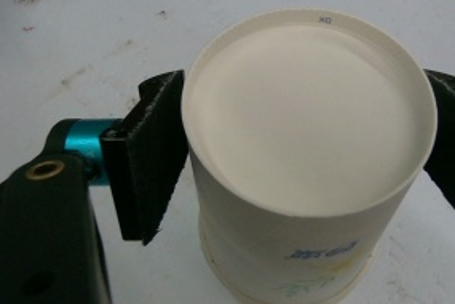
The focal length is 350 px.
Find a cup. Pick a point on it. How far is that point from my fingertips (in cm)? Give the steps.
Where the fingertips would meet: pixel (298, 131), depth ≈ 11.2 cm
Cup: pixel (308, 130), depth ≈ 8.8 cm
Ahead = object depth - fingertip depth = 8.8 - 11.2 = -2.4 cm
Right of the fingertips ≈ 0.1 cm
Down from the fingertips ≈ -0.2 cm
Total distance = sqrt(ahead^2 + right^2 + down^2) = sqrt((-2.4)^2 + 0.1^2 + (-0.2)^2) = 2.4 cm
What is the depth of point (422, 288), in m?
0.225
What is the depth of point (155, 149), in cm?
8.5
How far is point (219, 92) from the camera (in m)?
0.093
